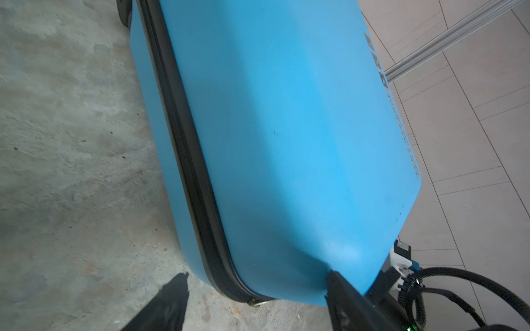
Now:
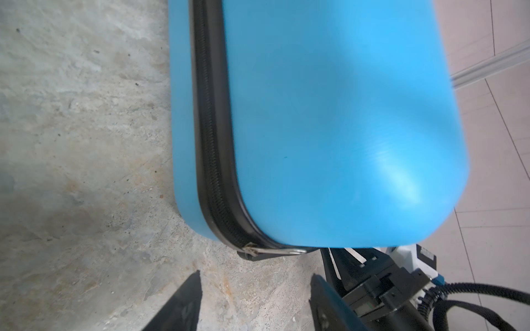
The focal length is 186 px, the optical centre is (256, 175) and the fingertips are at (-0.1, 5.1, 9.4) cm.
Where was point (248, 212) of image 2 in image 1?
[240, 276]
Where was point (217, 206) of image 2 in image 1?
[215, 265]
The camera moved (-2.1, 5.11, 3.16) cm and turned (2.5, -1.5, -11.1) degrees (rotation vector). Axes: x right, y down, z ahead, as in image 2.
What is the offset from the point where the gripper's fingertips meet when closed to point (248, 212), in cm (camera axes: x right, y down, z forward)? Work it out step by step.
Match in image 1: (240, 276)
Lens distortion: small, but non-square pixels can throw off triangulation
Estimated depth ~ 10.9 cm
Right of the camera ~ -0.5 cm
Down from the camera ~ 2.0 cm
From the fingertips = (right, down, depth) - fingertips = (-0.5, 2.0, 10.9) - (-0.1, 5.1, 9.4) = (-0.4, -3.1, 1.5) cm
Between the fingers? no
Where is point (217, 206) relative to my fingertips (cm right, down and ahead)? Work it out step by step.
Match in image 1: (215, 265)
Lens distortion: small, but non-square pixels can throw off triangulation
Estimated depth ~ 11.3 cm
Right of the camera = (x - centre x) * depth / focal length = (217 - 256) * 11.3 / 186 = -2.4 cm
Down from the camera = (y - centre y) * depth / focal length = (206 - 175) * 11.3 / 186 = 1.9 cm
From the fingertips = (right, down, depth) - fingertips = (-2.4, 1.9, 11.3) - (-0.1, 5.1, 9.4) = (-2.3, -3.2, 1.9) cm
Between the fingers? no
